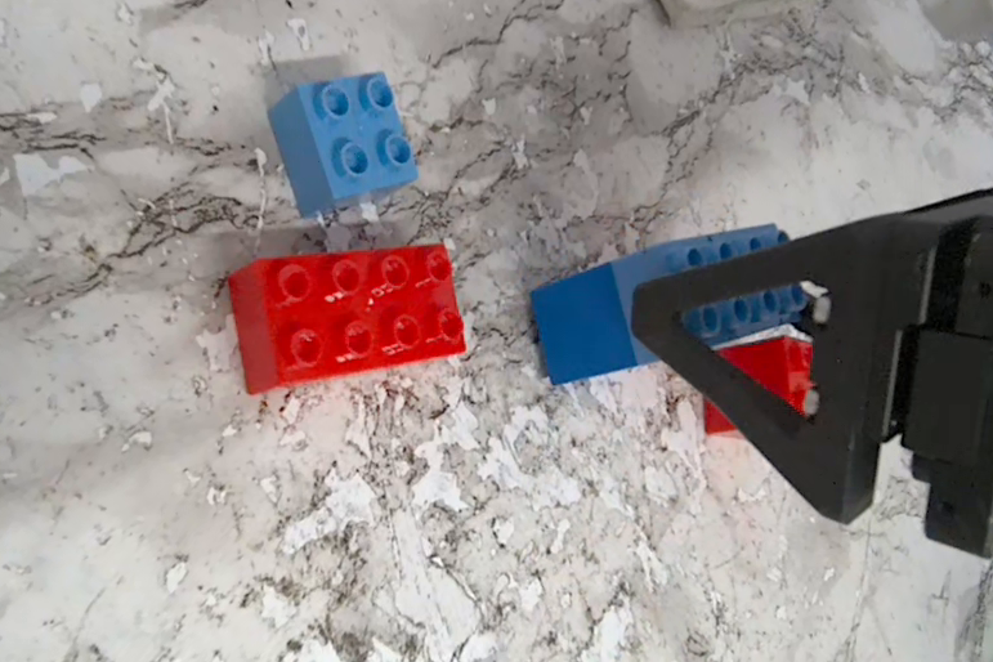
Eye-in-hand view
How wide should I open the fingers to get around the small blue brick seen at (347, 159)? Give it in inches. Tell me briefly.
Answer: The small blue brick seen at (347, 159) measures 1.4 in across.
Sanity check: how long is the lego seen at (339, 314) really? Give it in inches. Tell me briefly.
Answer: Along its longest axis, the lego seen at (339, 314) measures 2.5 in.
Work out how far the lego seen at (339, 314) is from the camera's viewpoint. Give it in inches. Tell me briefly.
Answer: Measured from the camera, the lego seen at (339, 314) is 9.3 in away.
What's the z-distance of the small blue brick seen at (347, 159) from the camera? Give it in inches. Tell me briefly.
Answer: The small blue brick seen at (347, 159) has a depth from the camera of 9.6 in.
